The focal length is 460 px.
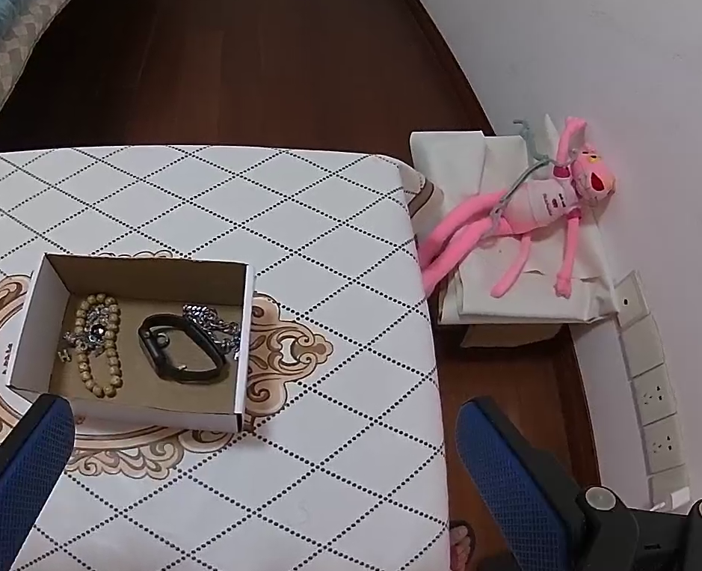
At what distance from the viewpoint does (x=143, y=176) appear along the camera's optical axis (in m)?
0.456

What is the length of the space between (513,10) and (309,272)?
3.167 ft

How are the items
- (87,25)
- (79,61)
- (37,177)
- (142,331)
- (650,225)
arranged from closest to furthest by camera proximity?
(142,331) < (37,177) < (650,225) < (79,61) < (87,25)

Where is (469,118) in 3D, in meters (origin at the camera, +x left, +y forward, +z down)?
(-0.369, 1.295, -0.489)

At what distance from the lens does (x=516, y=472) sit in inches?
3.41

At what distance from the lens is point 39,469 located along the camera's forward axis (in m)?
0.078

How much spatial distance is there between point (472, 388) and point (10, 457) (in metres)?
0.901

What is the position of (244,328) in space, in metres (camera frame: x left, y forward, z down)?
(0.076, 0.324, 0.031)

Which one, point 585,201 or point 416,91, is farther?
point 416,91

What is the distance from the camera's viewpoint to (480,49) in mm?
1172

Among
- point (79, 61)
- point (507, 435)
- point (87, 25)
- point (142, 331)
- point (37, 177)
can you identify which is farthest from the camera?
point (87, 25)

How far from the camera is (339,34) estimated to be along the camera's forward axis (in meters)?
1.437

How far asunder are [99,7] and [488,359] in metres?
1.776

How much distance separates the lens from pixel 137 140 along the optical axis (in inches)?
41.50

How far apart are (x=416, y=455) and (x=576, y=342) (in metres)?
0.661

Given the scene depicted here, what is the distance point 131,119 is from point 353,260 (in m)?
0.956

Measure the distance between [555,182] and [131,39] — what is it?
134.9cm

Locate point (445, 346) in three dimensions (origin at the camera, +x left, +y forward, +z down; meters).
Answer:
(-0.194, 0.927, 0.124)

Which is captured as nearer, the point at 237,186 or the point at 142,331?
the point at 142,331

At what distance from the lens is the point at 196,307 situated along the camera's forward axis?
0.392m

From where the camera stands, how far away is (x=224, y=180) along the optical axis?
1.548ft

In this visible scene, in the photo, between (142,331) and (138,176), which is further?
(138,176)

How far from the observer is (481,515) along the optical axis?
78.3 centimetres
